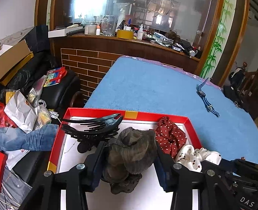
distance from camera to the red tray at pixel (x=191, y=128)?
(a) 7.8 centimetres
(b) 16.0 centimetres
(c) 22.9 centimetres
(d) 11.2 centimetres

c

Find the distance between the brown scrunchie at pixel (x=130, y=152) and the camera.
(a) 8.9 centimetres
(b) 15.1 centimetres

a

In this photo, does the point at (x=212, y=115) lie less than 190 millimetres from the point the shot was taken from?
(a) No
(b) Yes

a

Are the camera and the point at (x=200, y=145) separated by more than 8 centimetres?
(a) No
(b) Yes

b

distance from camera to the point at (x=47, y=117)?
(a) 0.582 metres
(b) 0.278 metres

a

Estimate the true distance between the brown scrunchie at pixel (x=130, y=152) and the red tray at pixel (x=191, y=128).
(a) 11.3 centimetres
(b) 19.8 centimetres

b

